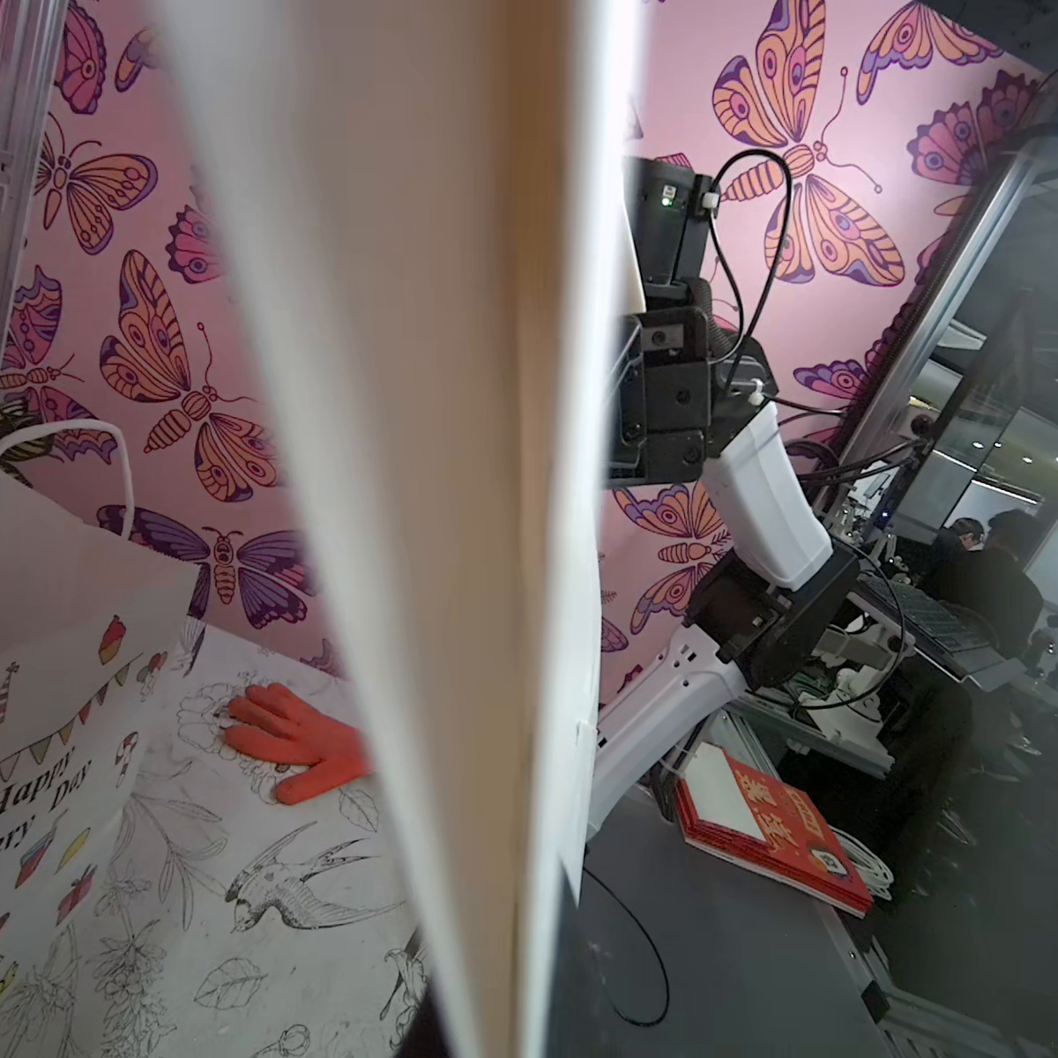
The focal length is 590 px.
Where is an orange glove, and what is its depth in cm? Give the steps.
Location: (282, 733)
Opposite edges: (248, 688), (336, 786)
Size in the image = √((336 − 248)² + (786 − 688)²) = 132 px
Actual size ≈ 14.5 cm
Distance from the camera = focal length × actual size ÷ size in the image = 590 × 14.5 ÷ 132 = 64.8 cm
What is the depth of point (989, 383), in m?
0.556
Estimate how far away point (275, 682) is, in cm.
71.0
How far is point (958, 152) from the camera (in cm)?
62.8
